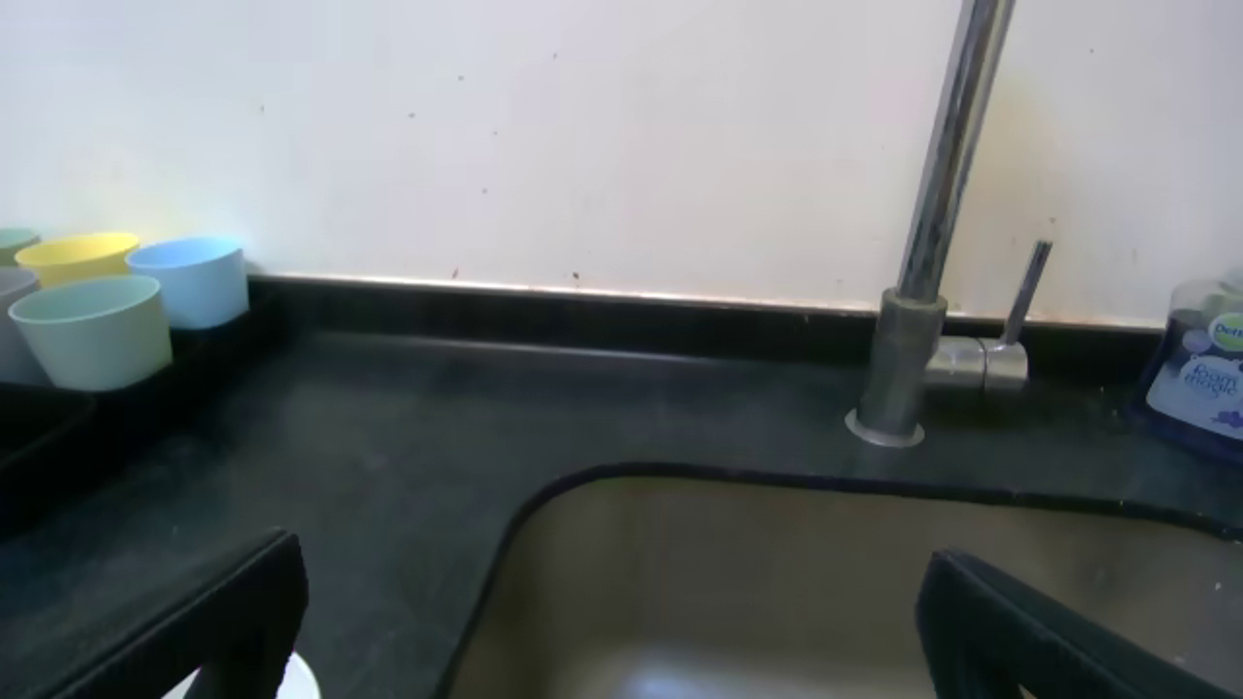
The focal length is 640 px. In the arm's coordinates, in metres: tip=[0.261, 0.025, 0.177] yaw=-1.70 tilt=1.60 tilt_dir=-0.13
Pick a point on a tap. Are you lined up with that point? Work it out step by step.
Tap: at (933, 232)
Where the gripper would land, going straight down: below the picture
Error right in the picture ≈ 0.174 m
Error up in the picture ≈ 0.281 m
Picture right, in the arm's axes = (cos(yaw), sin(yaw)) = (cos(-1.70), sin(-1.70)) = (-0.129, -0.992)
Picture up, in the arm's axes = (-sin(yaw), cos(yaw)) = (0.992, -0.129)
Move = error right · picture right + error up · picture up = 0.174 · (-0.129, -0.992) + 0.281 · (0.992, -0.129) = (0.256, -0.209) m
Goal = tip + move = (0.261, 0.025) + (0.256, -0.209) = (0.517, -0.184) m
Distance to move = √(0.256² + (-0.209)²) = 0.330 m
Lined up (within 0.02 m)? 0.330 ≥ 0.02, so no
